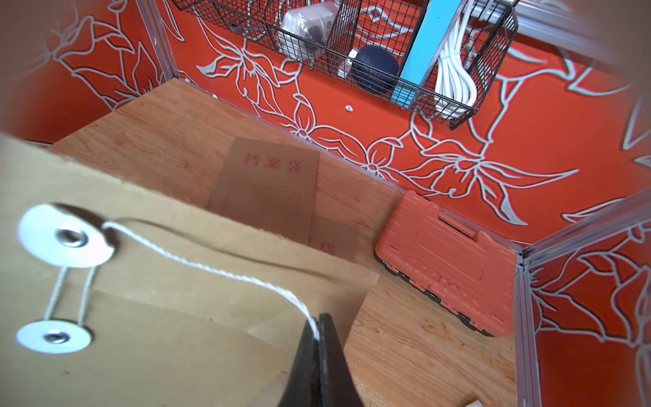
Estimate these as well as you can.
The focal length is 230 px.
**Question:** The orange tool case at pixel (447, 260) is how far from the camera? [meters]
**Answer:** Roughly 0.467 m

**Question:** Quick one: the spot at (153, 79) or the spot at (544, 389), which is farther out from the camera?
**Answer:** The spot at (153, 79)

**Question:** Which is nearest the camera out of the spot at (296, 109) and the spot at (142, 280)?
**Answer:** The spot at (142, 280)

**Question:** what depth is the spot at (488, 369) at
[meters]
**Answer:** Roughly 0.421 m

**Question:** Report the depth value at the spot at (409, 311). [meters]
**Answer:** Roughly 0.456 m

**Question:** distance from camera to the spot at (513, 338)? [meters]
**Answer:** Roughly 0.458 m

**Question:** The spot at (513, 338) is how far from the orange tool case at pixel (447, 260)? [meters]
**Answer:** Roughly 0.192 m

